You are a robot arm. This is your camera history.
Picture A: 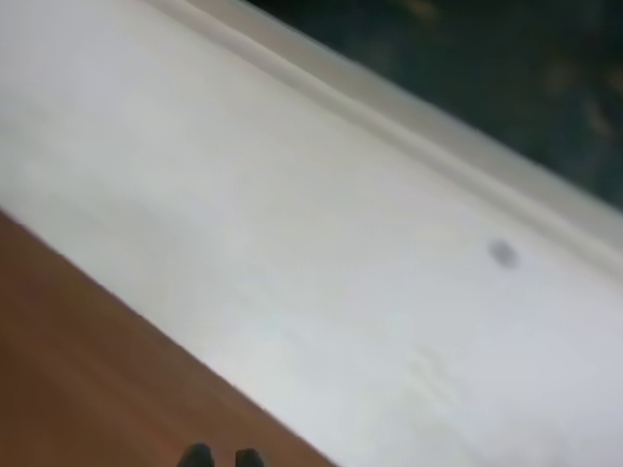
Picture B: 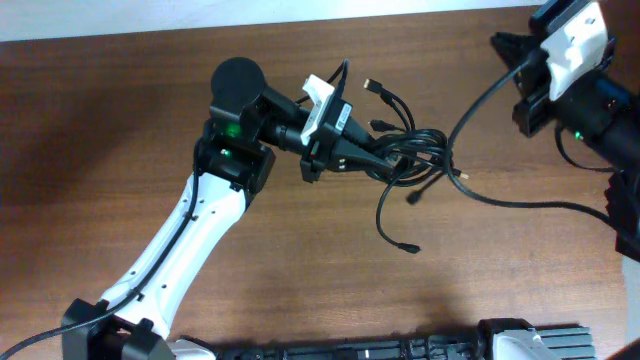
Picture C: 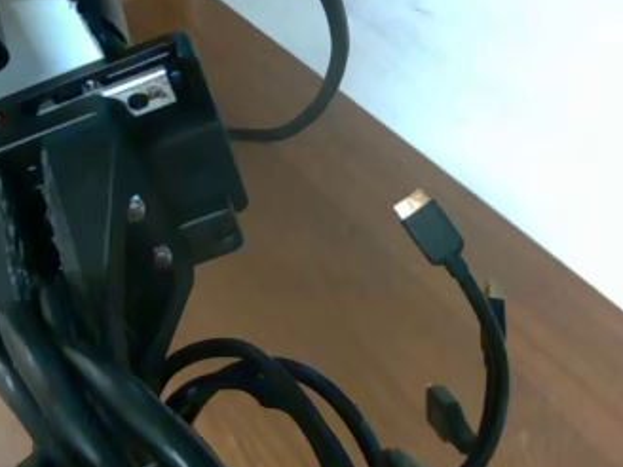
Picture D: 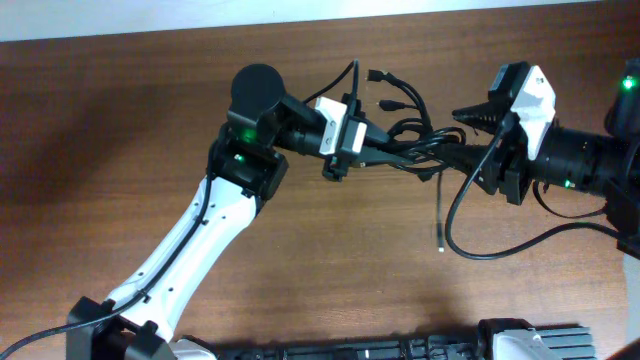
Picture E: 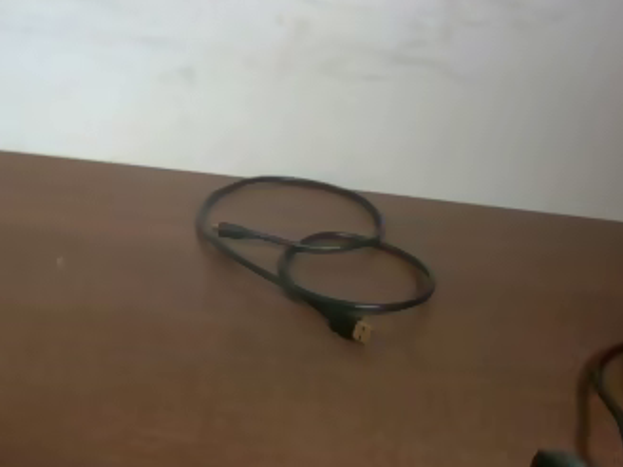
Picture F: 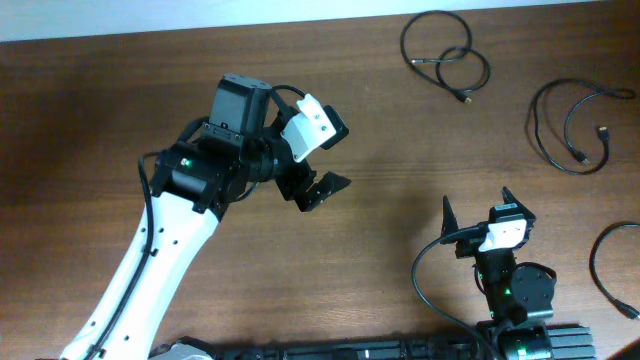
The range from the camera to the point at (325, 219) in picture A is 0.595 m.
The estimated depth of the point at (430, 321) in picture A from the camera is 0.590 m.
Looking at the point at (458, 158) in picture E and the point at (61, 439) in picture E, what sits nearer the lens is the point at (61, 439) in picture E.
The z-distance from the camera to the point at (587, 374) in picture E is 0.424 m.
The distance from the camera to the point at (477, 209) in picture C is 0.768 m.
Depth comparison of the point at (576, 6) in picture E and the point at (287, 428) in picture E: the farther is the point at (576, 6) in picture E.
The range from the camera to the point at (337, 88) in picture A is 0.550 m.
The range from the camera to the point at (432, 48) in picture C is 0.745 m.
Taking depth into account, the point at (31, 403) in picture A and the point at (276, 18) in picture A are 0.461 m apart.
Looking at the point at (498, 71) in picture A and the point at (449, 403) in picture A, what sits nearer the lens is the point at (498, 71) in picture A.
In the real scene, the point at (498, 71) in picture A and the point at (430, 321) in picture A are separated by 0.226 m, point to point.
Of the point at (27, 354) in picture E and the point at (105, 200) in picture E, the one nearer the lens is the point at (27, 354) in picture E.
